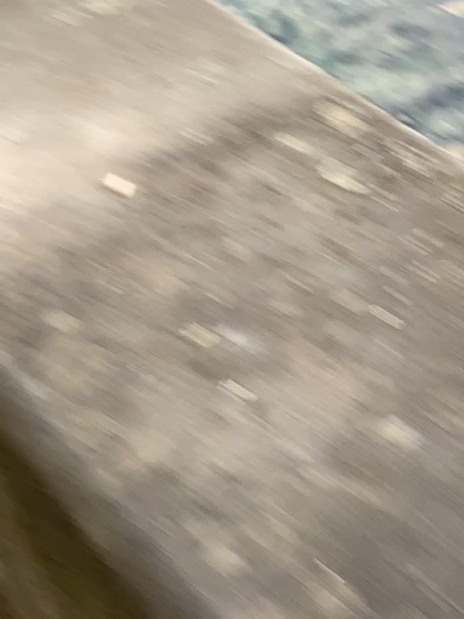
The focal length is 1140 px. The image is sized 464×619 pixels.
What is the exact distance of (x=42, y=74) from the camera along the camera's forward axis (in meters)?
1.13

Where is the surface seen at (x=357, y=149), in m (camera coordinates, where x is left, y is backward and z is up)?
(-0.11, -0.97, 0.14)

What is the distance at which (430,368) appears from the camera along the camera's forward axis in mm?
782

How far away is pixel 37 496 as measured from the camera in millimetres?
896

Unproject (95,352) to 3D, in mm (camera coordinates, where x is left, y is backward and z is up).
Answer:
(98, -836, -31)

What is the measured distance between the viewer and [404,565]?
0.67m

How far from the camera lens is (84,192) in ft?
3.22

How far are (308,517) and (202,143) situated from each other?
0.42 metres

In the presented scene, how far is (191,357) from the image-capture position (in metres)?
0.82

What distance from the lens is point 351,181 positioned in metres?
0.94

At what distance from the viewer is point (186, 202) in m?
0.95

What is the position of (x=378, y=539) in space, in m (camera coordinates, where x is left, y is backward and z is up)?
(-0.09, -0.68, -0.14)

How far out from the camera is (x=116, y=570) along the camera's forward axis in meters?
0.73
